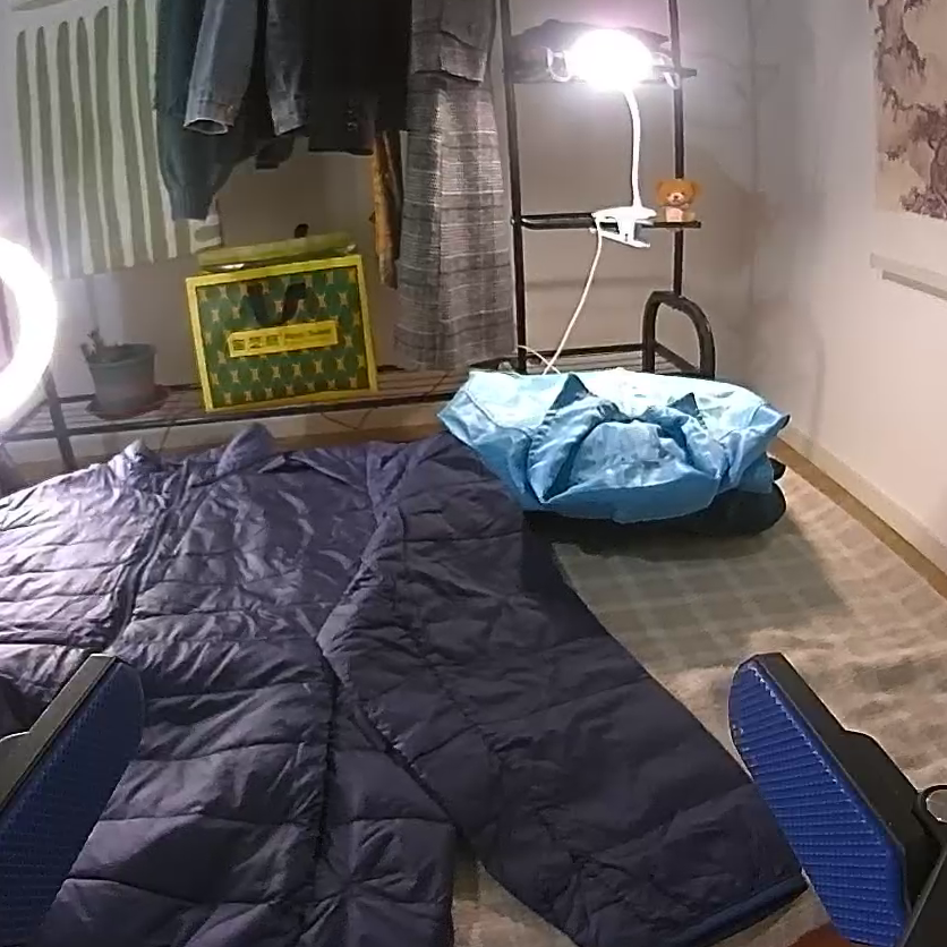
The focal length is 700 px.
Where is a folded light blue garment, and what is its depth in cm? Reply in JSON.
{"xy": [611, 446], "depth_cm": 60.2}
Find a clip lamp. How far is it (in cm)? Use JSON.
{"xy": [605, 56], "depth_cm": 93.6}
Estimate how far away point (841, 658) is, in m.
0.447
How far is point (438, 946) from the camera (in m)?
0.261
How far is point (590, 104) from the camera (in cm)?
144.8
